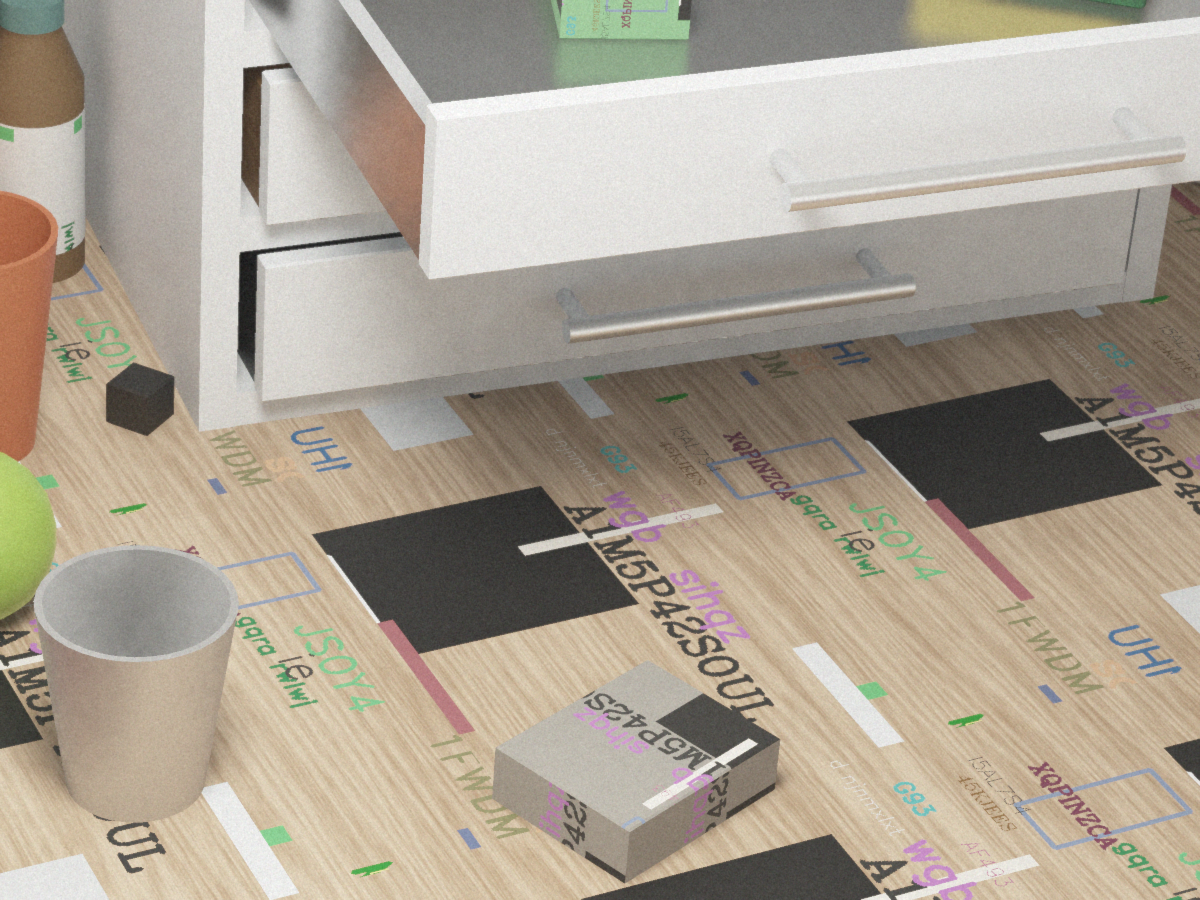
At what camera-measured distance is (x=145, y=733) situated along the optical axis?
57.56 inches

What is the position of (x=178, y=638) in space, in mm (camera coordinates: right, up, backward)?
(-163, -73, -1511)

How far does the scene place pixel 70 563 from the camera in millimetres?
1488

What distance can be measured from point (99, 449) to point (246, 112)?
0.16 m

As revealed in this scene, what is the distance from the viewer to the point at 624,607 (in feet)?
5.37

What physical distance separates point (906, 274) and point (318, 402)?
27.3 centimetres

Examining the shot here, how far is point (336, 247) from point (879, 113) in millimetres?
303

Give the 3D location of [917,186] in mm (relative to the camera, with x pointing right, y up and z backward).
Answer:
(120, 100, -1477)

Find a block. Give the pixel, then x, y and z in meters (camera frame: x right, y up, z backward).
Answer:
(140, 399), at (-0.202, 0.022, -1.712)

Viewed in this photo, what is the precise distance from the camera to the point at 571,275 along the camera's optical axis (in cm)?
174.2

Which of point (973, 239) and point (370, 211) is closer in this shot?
point (370, 211)

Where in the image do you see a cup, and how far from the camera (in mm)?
(135, 705), 1452 mm

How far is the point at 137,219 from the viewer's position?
1783mm

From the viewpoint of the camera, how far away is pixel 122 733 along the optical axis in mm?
1461

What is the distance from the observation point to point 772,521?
169.9 centimetres

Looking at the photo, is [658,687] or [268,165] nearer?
[658,687]

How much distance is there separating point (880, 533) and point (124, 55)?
0.41 m

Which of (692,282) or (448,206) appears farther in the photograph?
(692,282)

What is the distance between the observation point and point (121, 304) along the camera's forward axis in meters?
1.82
